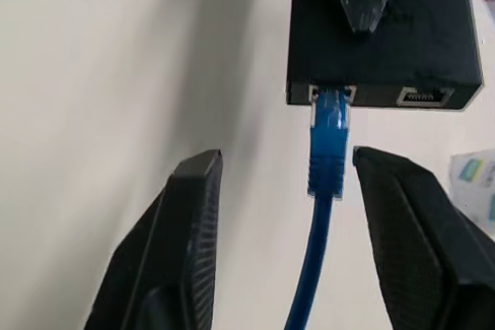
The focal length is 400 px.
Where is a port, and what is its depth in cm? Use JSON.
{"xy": [413, 96], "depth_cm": 12.5}
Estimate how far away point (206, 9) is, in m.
0.223
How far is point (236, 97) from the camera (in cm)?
22.6
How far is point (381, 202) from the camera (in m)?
0.081
